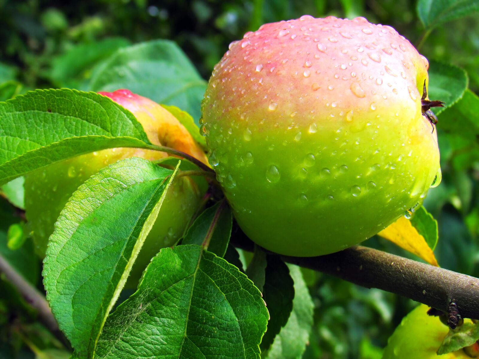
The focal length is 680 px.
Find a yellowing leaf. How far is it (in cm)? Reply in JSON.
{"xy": [409, 240], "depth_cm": 21.8}
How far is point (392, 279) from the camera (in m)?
0.196
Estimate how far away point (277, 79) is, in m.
0.183
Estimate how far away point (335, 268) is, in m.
0.207
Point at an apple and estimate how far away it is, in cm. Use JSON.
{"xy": [319, 132], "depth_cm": 17.7}
